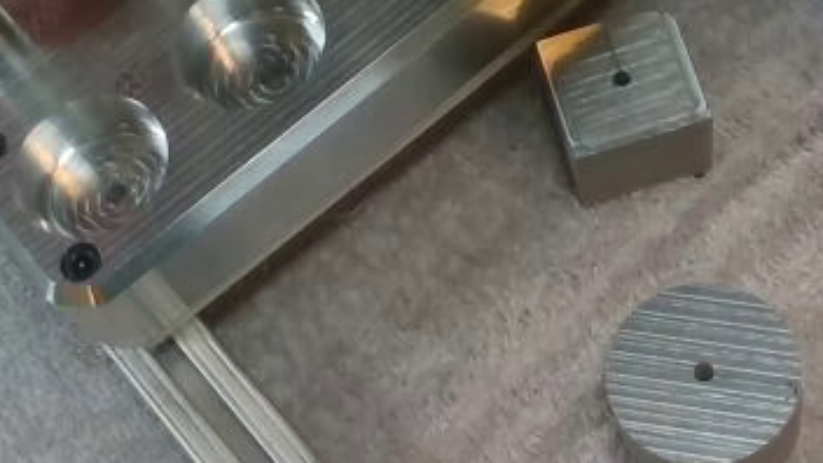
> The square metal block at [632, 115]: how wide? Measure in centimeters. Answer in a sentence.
Measured across, the square metal block at [632, 115] comes to 3.9cm.
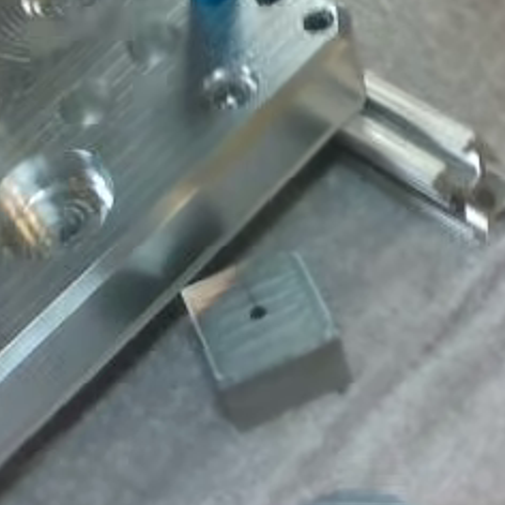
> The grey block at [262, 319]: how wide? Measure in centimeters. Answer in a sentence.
Measured across, the grey block at [262, 319] comes to 3.9cm.
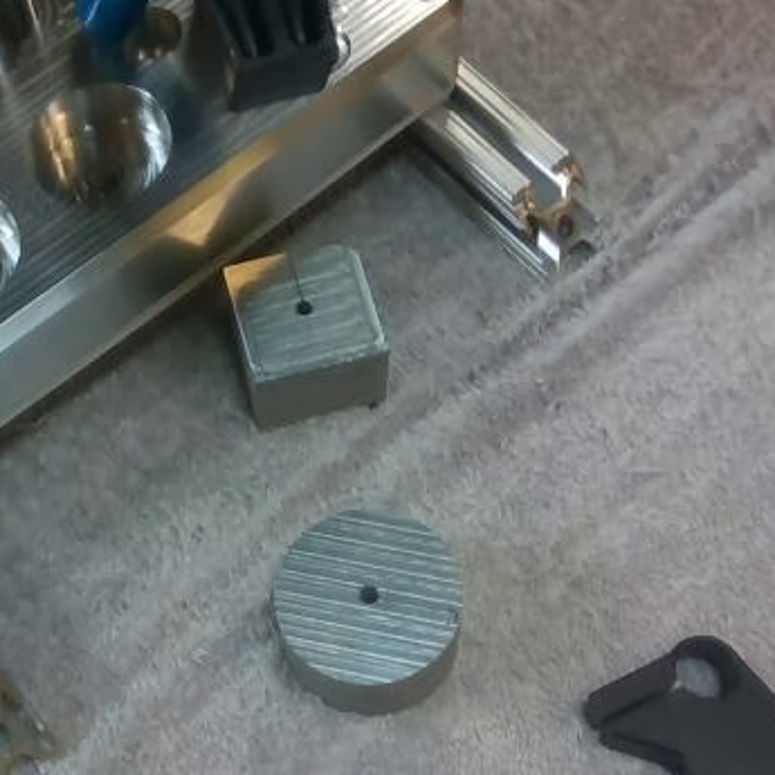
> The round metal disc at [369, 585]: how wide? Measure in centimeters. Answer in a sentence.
Measured across, the round metal disc at [369, 585] comes to 4.8cm.
